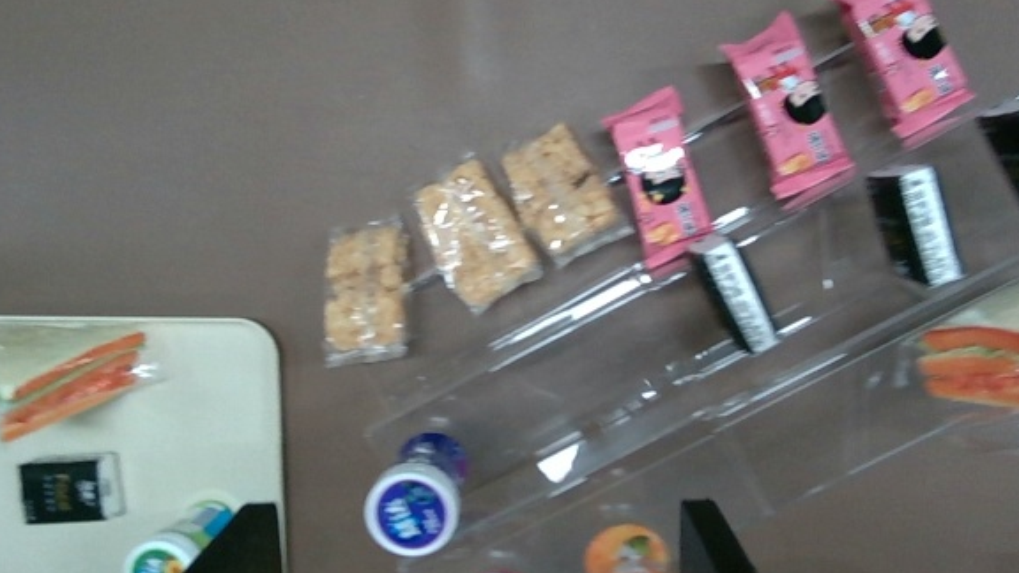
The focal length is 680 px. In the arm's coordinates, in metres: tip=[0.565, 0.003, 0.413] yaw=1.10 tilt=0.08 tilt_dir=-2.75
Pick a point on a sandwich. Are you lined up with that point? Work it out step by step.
Sandwich: pixel (1011, 351)
Spot straight below the gripper: (552, 298)
Error right in the image: about 0.251 m
Error up in the image: about -0.010 m
Image right, in the arm's axes = (cos(yaw), sin(yaw)) = (cos(1.10), sin(1.10)) = (0.454, 0.891)
Image up, in the arm's axes = (-sin(yaw), cos(yaw)) = (-0.891, 0.454)
Move = error right * image right + error up * image up = 0.251 * (0.454, 0.891) + (-0.010) * (-0.891, 0.454) = (0.123, 0.219) m
Target = tip + move = (0.565, 0.003) + (0.123, 0.219) = (0.688, 0.222) m
Distance to move = sqrt(0.123^2 + 0.219^2) = 0.251 m
Lined up (within 0.02 m)? 0.251 >= 0.02, so no
